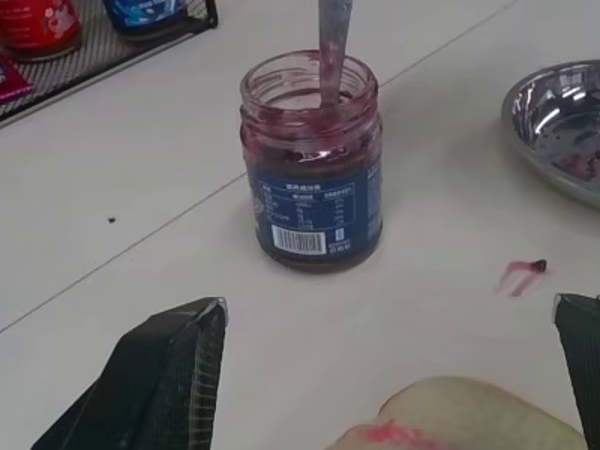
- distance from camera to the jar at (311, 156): 22.3 cm.
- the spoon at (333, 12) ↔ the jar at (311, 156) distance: 5.7 cm.
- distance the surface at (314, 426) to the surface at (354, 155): 10.2 cm.
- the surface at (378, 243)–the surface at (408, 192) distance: 4.2 cm.
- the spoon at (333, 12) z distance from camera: 23.2 cm.
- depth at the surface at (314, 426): 20.6 cm.
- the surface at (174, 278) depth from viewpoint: 27.1 cm.
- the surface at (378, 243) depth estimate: 27.6 cm.
